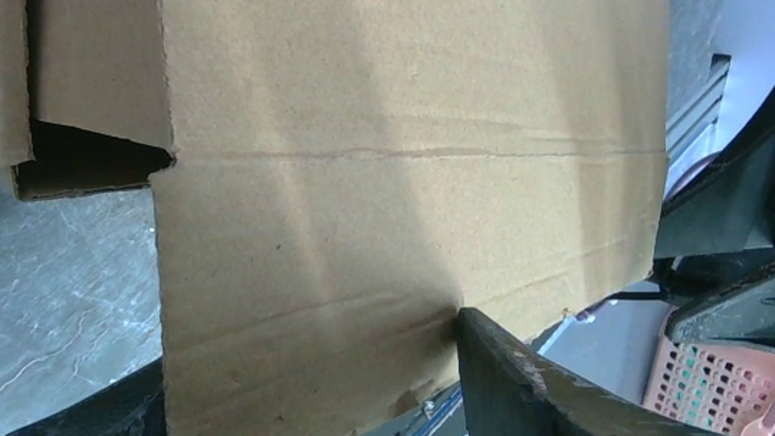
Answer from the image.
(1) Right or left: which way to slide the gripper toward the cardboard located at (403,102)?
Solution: I'm going with right.
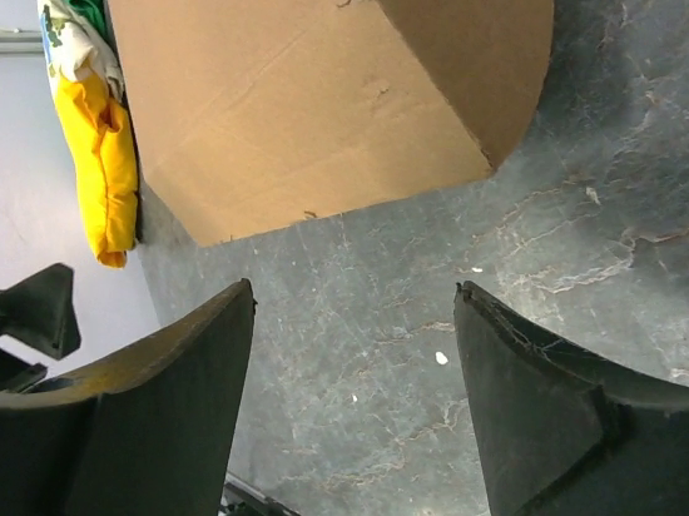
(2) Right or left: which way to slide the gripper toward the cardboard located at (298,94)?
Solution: I'm going with left.
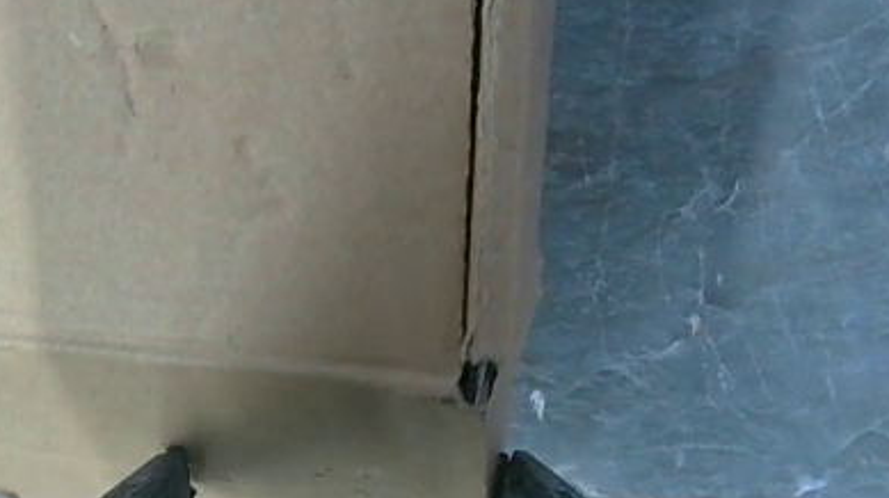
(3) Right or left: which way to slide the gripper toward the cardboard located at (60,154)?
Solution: I'm going with left.
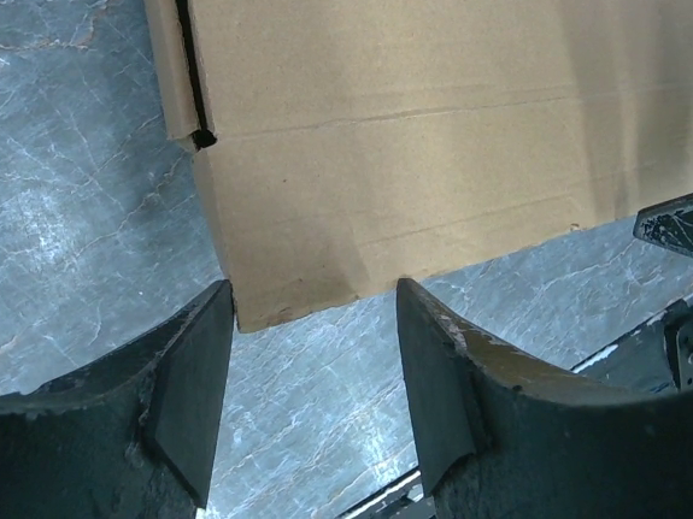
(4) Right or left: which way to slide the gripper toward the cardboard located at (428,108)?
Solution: I'm going with right.
